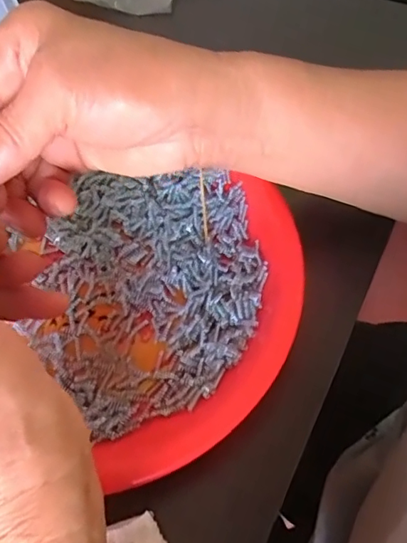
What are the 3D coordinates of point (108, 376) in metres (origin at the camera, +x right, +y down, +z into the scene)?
(-0.050, 0.055, 0.279)

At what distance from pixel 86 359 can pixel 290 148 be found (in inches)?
6.05

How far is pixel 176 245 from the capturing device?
0.312m

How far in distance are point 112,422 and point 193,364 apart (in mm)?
49

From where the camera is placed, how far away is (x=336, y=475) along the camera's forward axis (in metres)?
0.392

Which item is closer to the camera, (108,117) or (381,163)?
(108,117)

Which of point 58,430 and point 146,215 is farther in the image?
point 146,215

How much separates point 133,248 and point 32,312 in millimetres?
89

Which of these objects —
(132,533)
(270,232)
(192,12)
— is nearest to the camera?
(132,533)

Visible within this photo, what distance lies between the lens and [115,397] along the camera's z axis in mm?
274

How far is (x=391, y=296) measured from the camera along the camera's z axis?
3.829 feet

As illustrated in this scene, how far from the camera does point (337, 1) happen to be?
0.463 meters

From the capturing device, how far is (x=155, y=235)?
319mm

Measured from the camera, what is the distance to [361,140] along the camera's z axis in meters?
0.254

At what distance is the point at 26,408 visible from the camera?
17.4cm

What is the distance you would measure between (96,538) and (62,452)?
0.033 metres

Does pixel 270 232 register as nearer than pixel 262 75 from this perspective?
No

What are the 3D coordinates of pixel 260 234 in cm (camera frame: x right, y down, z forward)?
(3.4, -2.2, 30.8)

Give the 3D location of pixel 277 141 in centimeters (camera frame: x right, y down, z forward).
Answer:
(3.6, -6.3, 24.5)

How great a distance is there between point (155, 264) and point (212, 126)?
0.339 feet

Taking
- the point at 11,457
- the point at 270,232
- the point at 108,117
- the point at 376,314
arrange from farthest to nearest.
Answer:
the point at 376,314
the point at 270,232
the point at 108,117
the point at 11,457

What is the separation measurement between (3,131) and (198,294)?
0.137 meters

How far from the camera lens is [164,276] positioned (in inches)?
11.88
